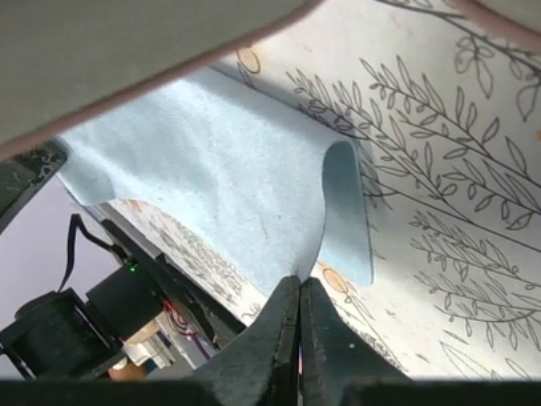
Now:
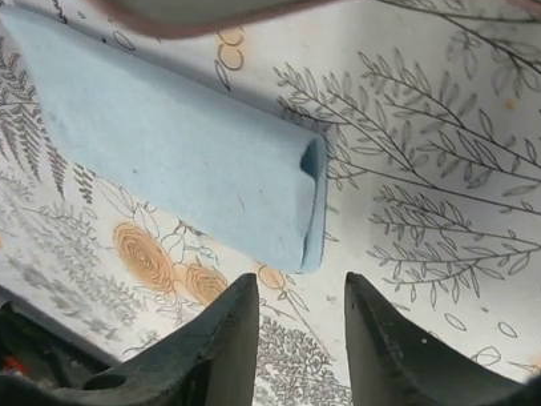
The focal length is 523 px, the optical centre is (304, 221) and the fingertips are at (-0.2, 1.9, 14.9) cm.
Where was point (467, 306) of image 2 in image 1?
[528, 357]
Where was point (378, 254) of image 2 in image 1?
[426, 281]
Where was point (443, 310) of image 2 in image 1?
[503, 354]
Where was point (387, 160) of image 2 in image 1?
[414, 184]
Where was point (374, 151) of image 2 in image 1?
[399, 171]
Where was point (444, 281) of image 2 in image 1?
[499, 324]
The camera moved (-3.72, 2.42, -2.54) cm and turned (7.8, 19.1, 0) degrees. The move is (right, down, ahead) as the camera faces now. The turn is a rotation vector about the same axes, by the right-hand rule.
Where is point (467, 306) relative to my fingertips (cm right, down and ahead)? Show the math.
Same point in image 1: (528, 357)
Lens distortion: small
With the camera's turn undone = (528, 357) rotated by (-7.8, -19.1, 0) degrees = (346, 422)
Shift in x = 346 − 467 = -121 px
Pixels from centre = 346 − 304 = 42 px
Depth = (focal length × move right − pixels from centre × move ahead) ÷ shift = (523 × (-3.72) − 42 × (-2.54)) ÷ (-121) = (-1945.56 − (-106.68)) ÷ (-121) = -1838.88 ÷ (-121) = 15.2 cm
Right of the camera = (x − centre x) × depth ÷ focal length = (467 − 304) × 15.2 ÷ 523 = 4.7 cm
Down from the camera = (y − centre y) × depth ÷ focal length = (306 − 221) × 15.2 ÷ 523 = 2.5 cm
From the fingertips = (right, down, depth) − fingertips = (4.7, 2.5, 15.2) − (-0.2, 1.9, 14.9) = (4.9, 0.6, 0.3) cm
Between the fingers? maybe
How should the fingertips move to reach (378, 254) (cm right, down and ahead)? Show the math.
Same point in image 1: (426, 281)
Lens distortion: small
With the camera's turn undone = (426, 281) rotated by (-7.8, -19.1, 0) degrees = (250, 353)
Shift in x = 250 − 378 = -128 px
Pixels from centre = 250 − 304 = -54 px
Depth = (focal length × move right − pixels from centre × move ahead) ÷ shift = (523 × (-3.72) − (-54) × (-2.54)) ÷ (-128) = (-1945.56 − 137.16) ÷ (-128) = -2082.72 ÷ (-128) = 16.3 cm
Right of the camera = (x − centre x) × depth ÷ focal length = (378 − 304) × 16.3 ÷ 523 = 2.3 cm
Down from the camera = (y − centre y) × depth ÷ focal length = (254 − 221) × 16.3 ÷ 523 = 1.0 cm
From the fingertips = (right, down, depth) − fingertips = (2.3, 1.0, 16.3) − (-0.2, 1.9, 14.9) = (2.5, -0.9, 1.4) cm
Between the fingers? no
